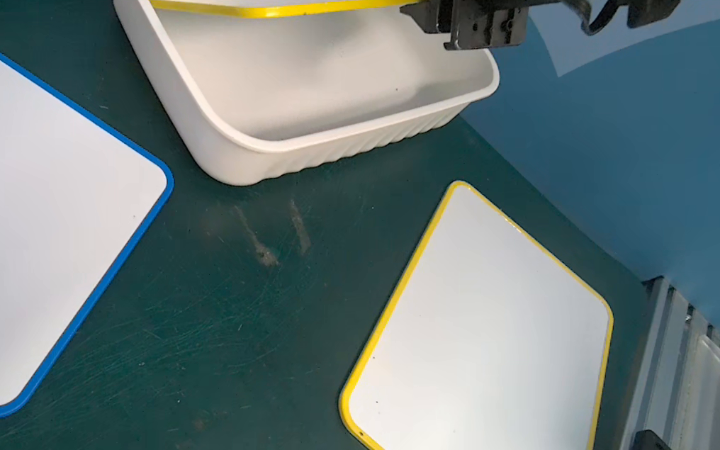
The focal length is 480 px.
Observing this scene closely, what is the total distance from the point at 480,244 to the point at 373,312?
0.153 meters

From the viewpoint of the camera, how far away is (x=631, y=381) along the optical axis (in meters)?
0.525

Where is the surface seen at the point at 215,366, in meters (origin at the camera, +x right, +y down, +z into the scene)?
(-0.097, 0.089, 0.301)

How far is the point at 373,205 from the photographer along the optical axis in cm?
44.7

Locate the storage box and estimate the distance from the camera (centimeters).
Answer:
(309,149), 36.6 centimeters

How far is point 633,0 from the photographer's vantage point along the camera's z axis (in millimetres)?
286

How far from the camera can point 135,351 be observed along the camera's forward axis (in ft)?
0.906

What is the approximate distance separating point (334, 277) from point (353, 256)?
3.0 cm

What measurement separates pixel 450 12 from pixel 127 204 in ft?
0.853

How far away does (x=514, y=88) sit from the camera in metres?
0.590

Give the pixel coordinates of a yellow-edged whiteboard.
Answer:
(273, 10)

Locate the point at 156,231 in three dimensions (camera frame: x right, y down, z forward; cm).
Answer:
(-14.6, 0.5, 31.9)

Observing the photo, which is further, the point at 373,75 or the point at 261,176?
the point at 373,75

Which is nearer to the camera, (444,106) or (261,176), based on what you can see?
(261,176)

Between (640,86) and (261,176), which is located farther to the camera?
(640,86)

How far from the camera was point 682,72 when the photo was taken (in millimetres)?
528

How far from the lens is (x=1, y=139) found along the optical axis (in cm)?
28.3

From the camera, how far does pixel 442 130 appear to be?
0.554m

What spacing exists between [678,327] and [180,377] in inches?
21.51
